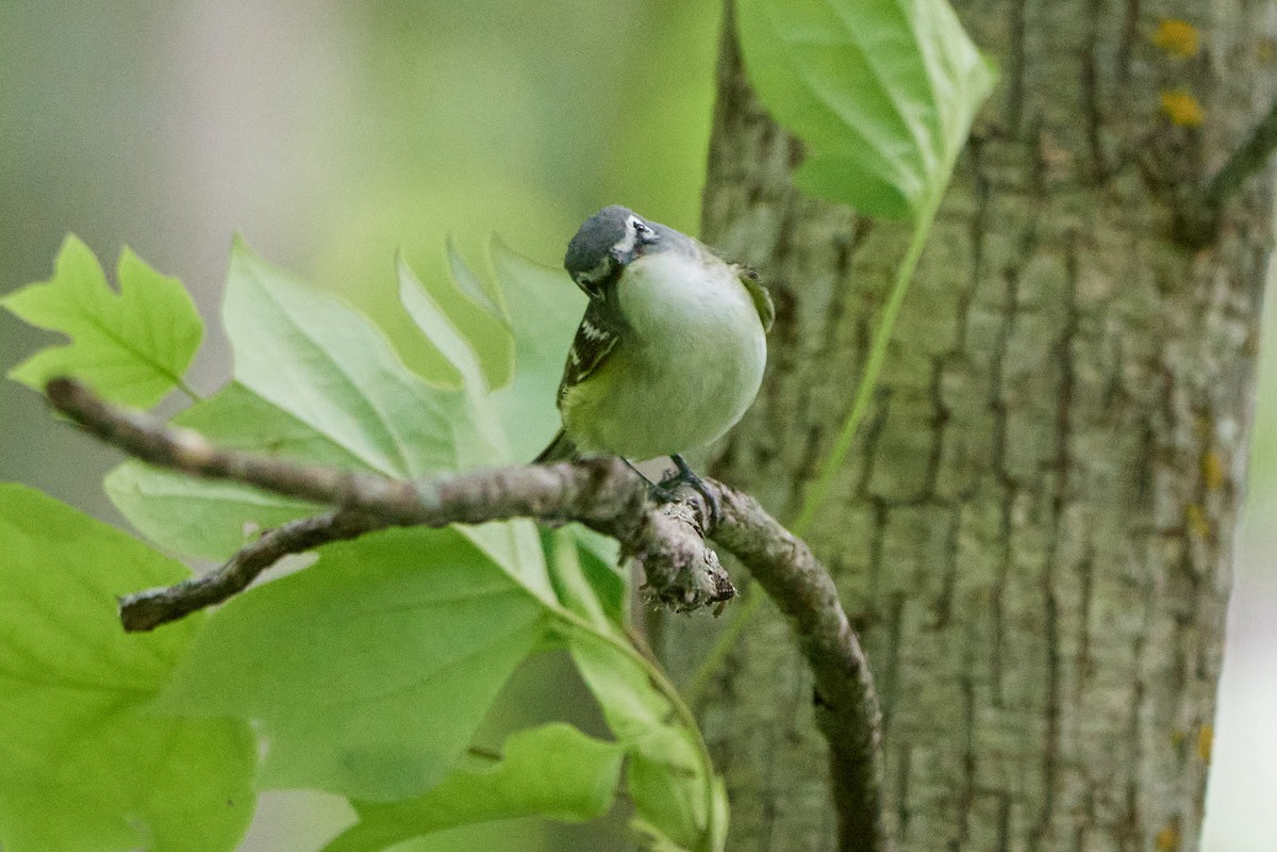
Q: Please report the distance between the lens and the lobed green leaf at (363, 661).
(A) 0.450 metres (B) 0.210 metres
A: A
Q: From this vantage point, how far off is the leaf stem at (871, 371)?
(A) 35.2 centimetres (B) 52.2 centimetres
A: B
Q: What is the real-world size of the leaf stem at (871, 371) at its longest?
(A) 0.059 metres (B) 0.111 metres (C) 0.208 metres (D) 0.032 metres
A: B
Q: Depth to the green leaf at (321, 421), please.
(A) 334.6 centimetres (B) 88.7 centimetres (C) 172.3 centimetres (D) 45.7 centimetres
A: D
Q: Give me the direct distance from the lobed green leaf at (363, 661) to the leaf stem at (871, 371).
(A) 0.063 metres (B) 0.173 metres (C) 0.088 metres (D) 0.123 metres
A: B
